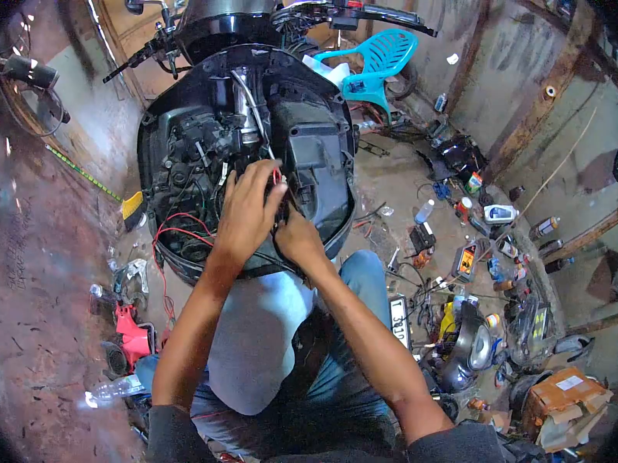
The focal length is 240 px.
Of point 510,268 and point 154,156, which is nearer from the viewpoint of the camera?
point 154,156

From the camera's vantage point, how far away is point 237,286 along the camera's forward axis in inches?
17.33

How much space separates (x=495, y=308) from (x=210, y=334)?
4.318 ft

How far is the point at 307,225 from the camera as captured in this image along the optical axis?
15.57 inches

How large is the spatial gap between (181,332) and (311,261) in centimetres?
21.6

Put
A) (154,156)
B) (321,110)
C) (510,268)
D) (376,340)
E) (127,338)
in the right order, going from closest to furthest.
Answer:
(376,340), (154,156), (321,110), (127,338), (510,268)

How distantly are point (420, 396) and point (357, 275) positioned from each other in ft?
1.000

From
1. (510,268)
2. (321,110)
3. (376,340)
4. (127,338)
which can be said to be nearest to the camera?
(376,340)

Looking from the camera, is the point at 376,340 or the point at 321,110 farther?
the point at 321,110

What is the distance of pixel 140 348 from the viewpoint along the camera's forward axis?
0.760 metres

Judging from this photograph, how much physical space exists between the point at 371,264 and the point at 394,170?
1011 millimetres

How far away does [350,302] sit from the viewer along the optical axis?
325 millimetres

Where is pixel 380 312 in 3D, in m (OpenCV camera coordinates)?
(0.162, 0.183, 0.494)

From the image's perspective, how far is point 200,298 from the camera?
29.4 cm

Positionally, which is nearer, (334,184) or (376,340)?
(376,340)

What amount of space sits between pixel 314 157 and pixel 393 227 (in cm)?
87.3

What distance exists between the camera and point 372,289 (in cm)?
49.7

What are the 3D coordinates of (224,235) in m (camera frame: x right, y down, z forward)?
(-0.118, 0.005, 0.320)

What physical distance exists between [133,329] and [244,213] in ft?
3.254

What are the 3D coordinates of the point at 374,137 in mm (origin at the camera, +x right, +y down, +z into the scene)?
(453, -648, 1509)

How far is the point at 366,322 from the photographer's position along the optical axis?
312mm

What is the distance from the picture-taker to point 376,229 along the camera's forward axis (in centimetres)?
116.4

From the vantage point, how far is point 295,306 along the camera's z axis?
1.585 ft
